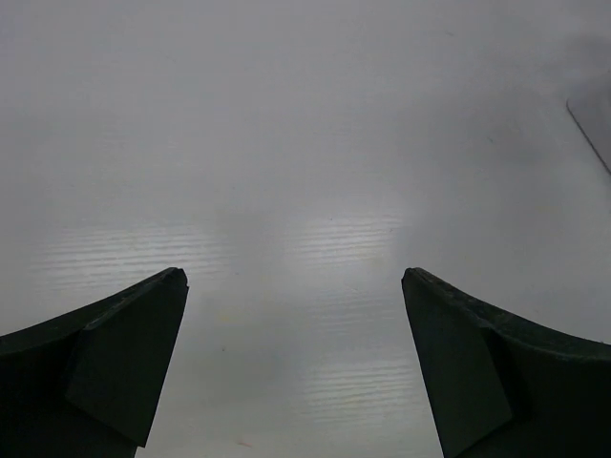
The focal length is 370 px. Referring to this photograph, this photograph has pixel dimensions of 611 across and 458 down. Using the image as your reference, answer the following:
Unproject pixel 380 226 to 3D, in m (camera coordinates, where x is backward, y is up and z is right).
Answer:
(-0.297, 0.006, 0.057)

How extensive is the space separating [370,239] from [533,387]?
0.229m

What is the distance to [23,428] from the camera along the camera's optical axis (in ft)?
0.221

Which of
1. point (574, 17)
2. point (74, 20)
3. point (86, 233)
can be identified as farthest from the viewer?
point (574, 17)

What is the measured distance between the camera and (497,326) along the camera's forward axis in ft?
0.278

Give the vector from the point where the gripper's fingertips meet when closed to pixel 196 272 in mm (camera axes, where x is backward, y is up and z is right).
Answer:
(-112, -10, -72)

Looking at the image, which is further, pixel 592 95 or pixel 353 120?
pixel 592 95

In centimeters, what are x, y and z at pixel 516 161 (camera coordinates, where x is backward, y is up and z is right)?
(-33.5, 6.6, 18.8)

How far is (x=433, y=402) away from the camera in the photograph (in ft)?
0.386

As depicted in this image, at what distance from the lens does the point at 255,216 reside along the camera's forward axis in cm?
27.6

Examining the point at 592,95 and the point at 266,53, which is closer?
the point at 266,53

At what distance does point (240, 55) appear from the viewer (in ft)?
0.962

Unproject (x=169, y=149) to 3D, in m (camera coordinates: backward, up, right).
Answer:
(-0.270, 0.062, -0.101)

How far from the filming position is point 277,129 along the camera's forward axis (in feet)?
0.953

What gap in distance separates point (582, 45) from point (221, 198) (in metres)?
0.393

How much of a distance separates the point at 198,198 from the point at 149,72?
0.102 meters

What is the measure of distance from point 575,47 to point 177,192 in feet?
1.341

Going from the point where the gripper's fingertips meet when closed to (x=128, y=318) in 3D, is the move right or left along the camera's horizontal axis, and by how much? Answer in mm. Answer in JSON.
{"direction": "left", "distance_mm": 44}

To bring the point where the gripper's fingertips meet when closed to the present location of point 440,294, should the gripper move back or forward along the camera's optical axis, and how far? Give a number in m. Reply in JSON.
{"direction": "back", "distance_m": 0.038}

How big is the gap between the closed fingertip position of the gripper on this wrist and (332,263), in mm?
137

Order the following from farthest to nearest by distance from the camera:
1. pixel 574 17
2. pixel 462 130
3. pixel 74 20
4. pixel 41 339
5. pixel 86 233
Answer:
pixel 574 17 > pixel 462 130 > pixel 74 20 > pixel 86 233 > pixel 41 339

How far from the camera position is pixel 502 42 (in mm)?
353

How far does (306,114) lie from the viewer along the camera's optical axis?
29.8 centimetres

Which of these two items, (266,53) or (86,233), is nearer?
(86,233)

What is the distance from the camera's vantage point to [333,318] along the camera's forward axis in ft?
0.910

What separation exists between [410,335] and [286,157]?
0.167 meters

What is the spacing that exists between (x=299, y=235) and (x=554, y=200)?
24.0 cm
